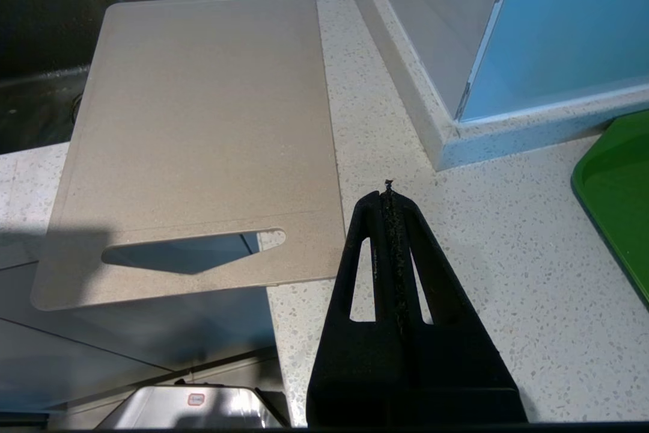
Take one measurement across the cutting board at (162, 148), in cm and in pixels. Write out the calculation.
Real span ≈ 25.0 cm
Edge pixels: (66, 159), (332, 129)
Span in pixels = √((332 − 66)² + (159 − 129)²) = 268 px
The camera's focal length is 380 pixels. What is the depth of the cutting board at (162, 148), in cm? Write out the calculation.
Depth = focal length × real span ÷ span in pixels = 380 × 25.0 ÷ 268 = 35.4 cm
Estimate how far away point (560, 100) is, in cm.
32.5
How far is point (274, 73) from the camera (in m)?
0.40
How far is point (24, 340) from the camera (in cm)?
56.0
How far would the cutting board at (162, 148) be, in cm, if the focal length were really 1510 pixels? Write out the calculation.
Depth = focal length × real span ÷ span in pixels = 1510 × 25.0 ÷ 268 = 140.9 cm
